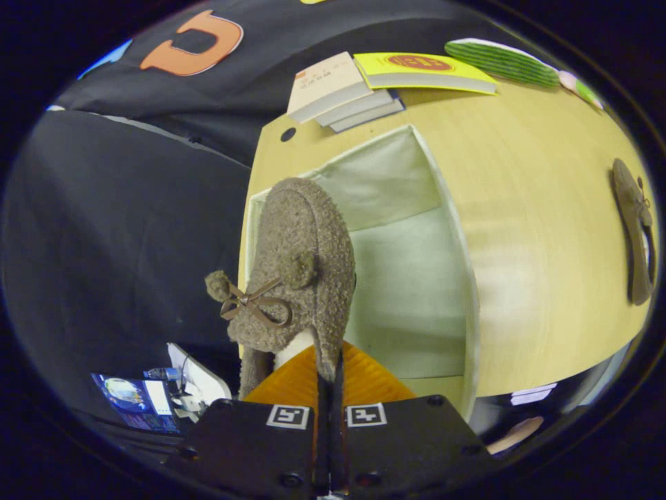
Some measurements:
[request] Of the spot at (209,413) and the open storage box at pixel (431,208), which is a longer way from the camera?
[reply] The open storage box at pixel (431,208).
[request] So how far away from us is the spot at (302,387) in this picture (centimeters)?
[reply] 8.5 cm.
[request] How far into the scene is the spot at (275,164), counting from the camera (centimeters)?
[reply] 54.1 cm.
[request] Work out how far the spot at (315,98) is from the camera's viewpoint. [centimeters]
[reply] 31.8 cm.
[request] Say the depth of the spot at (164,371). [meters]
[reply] 0.595 m.
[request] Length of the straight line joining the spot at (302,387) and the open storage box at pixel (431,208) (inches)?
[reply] 11.1 in.
